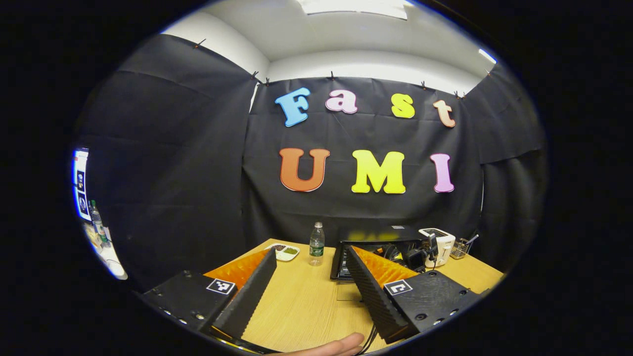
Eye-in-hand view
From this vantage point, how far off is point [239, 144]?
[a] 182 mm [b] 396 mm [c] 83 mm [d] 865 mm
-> [d]
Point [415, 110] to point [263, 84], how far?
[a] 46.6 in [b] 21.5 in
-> [a]
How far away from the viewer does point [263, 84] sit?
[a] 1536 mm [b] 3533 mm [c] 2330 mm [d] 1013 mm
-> [d]
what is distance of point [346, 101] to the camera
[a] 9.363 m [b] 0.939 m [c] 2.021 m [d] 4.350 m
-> [b]
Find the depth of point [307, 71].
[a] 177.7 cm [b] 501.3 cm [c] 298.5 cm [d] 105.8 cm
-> [d]
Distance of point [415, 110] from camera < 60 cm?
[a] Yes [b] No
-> [b]
